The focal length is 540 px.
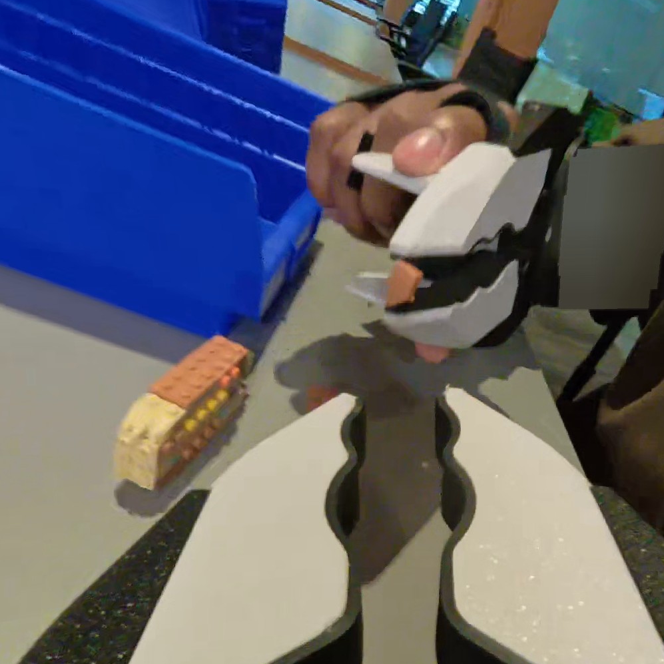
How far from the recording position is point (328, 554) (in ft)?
0.25

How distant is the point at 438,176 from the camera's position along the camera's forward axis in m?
0.17

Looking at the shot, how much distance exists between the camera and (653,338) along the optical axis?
32.9cm

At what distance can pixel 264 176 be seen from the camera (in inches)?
18.46

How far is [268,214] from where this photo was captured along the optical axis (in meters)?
0.48

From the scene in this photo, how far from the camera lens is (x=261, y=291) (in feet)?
0.97

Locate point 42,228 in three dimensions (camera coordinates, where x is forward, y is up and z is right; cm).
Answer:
(30.7, 4.5, -14.0)

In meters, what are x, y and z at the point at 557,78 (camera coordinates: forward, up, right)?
(4.843, 2.062, 1.966)

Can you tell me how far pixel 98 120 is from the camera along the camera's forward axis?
0.27 m

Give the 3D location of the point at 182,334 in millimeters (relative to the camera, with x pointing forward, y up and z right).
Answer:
(322, -7, -81)

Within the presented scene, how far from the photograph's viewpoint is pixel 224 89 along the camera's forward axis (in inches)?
17.95

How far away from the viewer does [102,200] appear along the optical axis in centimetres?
28.8
